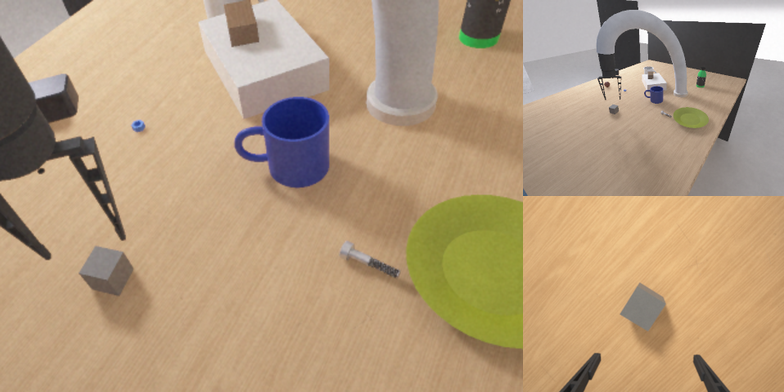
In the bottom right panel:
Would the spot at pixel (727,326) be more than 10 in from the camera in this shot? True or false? false
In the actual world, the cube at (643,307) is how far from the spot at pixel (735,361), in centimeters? ~14.7 cm
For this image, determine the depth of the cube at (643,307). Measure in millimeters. ~158 mm
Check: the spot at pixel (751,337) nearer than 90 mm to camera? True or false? false
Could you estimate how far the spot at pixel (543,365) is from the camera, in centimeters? ~20.5 cm
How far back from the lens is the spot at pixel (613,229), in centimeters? ~17.5 cm
